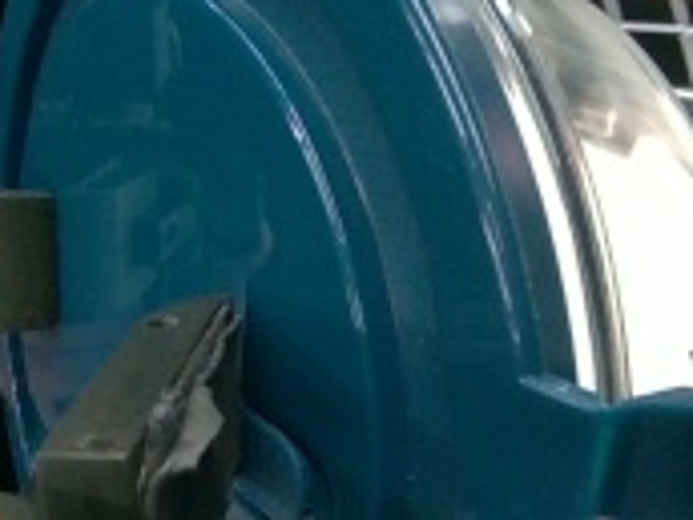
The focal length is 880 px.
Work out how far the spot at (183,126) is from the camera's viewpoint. about 4.4 in
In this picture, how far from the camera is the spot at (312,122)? about 3.5 in
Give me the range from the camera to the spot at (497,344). about 2.7 in
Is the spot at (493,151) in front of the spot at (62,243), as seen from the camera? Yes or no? yes
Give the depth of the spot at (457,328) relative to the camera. about 2.9 in
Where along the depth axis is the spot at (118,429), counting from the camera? about 2.6 in
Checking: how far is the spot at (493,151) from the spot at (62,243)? about 4.5 in
